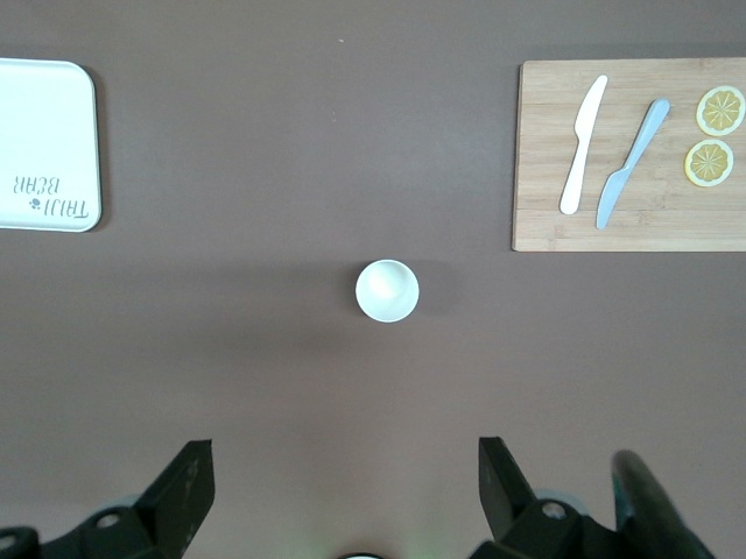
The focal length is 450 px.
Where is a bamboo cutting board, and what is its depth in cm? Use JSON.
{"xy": [661, 212], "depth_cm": 58.3}
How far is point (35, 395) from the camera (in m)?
0.674
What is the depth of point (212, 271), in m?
0.630
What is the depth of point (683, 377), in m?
0.631
